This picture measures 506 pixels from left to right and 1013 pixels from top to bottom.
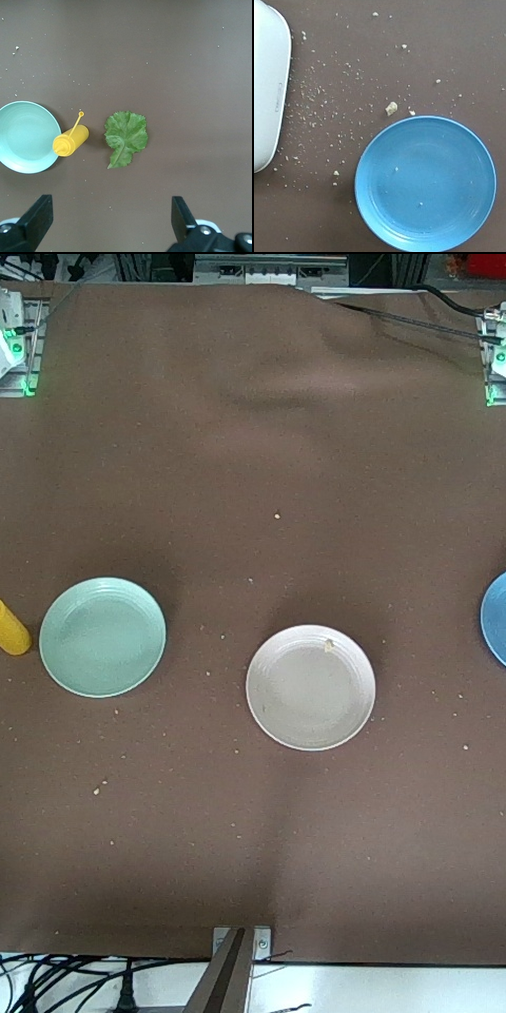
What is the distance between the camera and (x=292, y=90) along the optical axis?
21.39 inches

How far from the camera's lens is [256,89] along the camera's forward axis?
16.36 inches

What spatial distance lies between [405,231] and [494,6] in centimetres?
33.7

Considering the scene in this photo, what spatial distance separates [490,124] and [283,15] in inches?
12.74

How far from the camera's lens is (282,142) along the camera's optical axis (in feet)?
1.802

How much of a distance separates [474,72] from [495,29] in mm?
64

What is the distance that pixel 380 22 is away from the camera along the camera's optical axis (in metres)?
0.536

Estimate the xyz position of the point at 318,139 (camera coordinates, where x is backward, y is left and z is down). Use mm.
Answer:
(-549, 87, 21)

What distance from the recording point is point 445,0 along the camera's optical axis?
53.3 cm

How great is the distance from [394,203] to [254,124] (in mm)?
231

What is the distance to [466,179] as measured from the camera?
1.778 feet

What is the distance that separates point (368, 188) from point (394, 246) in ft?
0.301

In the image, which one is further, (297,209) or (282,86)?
(297,209)

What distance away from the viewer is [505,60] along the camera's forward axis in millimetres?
537

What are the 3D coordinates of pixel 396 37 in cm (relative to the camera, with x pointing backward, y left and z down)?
(-53.7, -2.3, -12.0)

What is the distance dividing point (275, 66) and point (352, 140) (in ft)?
0.486

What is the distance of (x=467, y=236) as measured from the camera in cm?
52.8

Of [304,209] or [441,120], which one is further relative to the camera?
[304,209]

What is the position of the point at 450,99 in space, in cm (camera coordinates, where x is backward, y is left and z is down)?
(-54.2, -9.8, -3.6)

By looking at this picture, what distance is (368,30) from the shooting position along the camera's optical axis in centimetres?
53.7
